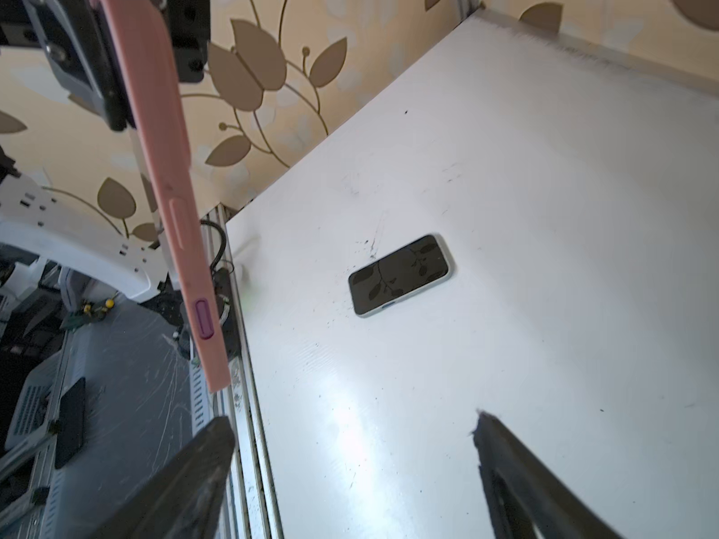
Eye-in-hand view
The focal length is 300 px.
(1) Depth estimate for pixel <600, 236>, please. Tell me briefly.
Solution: It's about 0.357 m away.
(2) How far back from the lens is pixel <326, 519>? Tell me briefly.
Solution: 0.354 m, roughly.
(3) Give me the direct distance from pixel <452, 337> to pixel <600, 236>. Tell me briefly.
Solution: Best guess: 0.199 m.
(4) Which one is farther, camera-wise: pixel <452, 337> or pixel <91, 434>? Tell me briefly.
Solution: Farther: pixel <91, 434>
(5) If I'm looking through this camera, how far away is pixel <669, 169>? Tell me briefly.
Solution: Looks like 0.356 m.
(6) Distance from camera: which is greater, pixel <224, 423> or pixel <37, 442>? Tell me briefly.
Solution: Pixel <37, 442> is further away.
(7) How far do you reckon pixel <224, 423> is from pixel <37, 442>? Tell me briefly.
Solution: The distance is about 0.908 m.
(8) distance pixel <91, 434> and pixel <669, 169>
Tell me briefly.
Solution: About 1.020 m.
